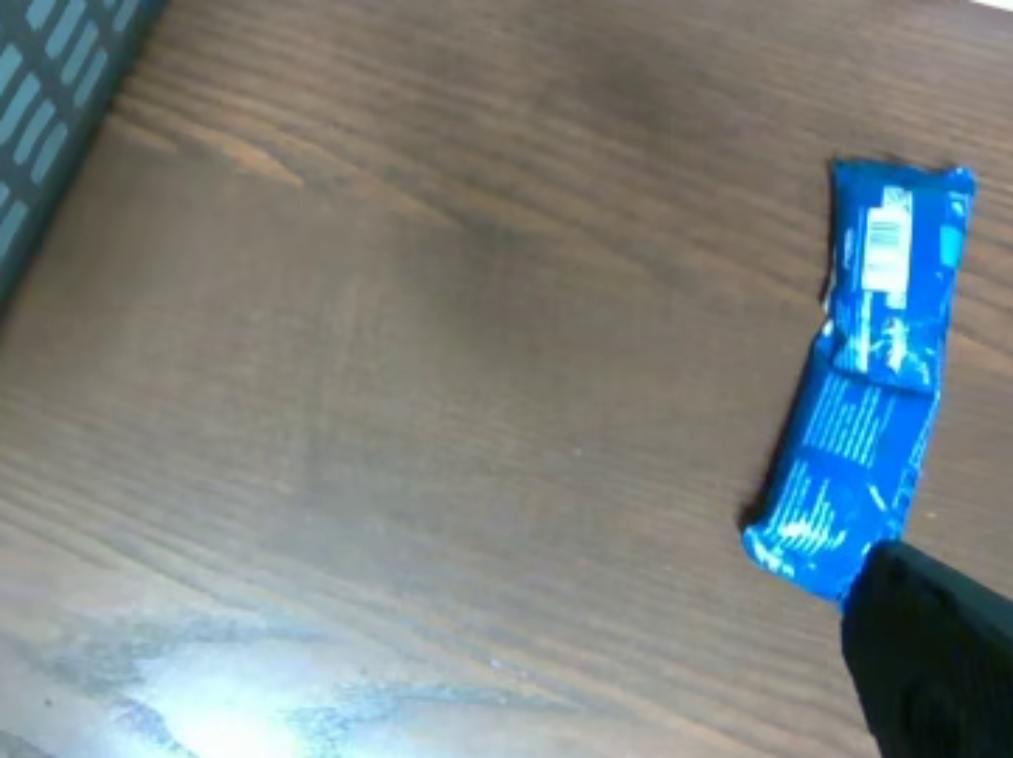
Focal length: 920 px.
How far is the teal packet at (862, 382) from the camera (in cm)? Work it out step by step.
Physical size ≈ 18.8 cm
Edge pixels: (811, 592), (915, 169)
Size in pixels = √((915 − 811)² + (592 − 169)²) = 436 px
Depth = focal length × physical size / size in pixels = 920 × 18.8 / 436 = 39.7 cm
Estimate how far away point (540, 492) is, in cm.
38.7
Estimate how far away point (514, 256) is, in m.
0.415
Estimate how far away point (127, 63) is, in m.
0.426
